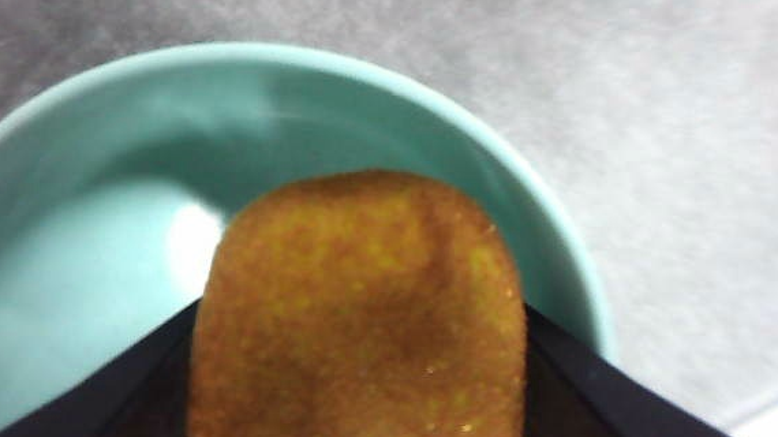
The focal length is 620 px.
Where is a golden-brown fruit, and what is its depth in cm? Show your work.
Location: (359, 353)
Opposite edges: (195, 329), (524, 329)
Size in the image = 524 − 195 = 329 px
Physical size ≈ 4.7 cm
Distance = focal length × physical size / size in the image = 620 × 4.7 / 329 = 8.9 cm
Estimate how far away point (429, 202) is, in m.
0.09
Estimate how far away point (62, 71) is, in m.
0.15
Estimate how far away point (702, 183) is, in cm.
15.9
